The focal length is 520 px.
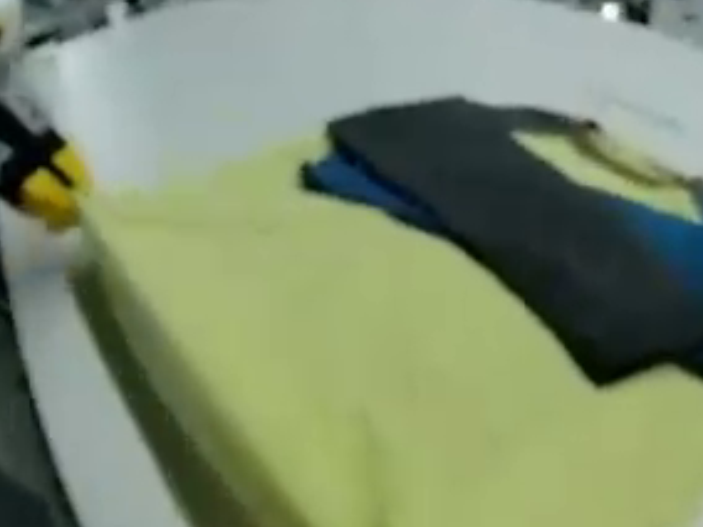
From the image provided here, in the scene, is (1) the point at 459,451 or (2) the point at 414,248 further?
(2) the point at 414,248

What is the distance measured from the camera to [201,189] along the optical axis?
1.114 feet

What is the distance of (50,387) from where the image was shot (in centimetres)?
22.3

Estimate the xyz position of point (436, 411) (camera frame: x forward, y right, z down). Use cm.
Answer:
(17.5, 3.0, 5.2)

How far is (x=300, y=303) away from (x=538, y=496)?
0.128 meters

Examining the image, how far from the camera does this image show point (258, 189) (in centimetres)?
33.9

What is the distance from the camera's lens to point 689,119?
0.467 m

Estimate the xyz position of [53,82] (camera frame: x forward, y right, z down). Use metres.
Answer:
(0.848, -0.570, -0.375)

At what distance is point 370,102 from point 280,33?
444mm

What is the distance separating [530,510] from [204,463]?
120 mm

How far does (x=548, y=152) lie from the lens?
1.175 feet

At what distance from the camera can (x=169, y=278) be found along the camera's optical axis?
9.17 inches

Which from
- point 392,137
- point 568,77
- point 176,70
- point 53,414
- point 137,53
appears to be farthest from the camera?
point 137,53

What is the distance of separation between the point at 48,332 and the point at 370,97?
0.360m

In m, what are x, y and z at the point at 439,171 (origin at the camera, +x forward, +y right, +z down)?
(0.323, 0.054, -0.059)

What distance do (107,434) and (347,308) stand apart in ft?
0.390

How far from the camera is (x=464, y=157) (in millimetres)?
339

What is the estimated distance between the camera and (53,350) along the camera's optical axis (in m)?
0.245

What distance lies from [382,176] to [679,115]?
0.387 meters

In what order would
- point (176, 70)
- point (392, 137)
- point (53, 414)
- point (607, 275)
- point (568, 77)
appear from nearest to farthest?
point (53, 414) → point (607, 275) → point (392, 137) → point (568, 77) → point (176, 70)

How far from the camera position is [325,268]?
0.248m

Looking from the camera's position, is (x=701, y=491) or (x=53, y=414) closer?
(x=701, y=491)

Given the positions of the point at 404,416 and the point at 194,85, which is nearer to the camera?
the point at 404,416
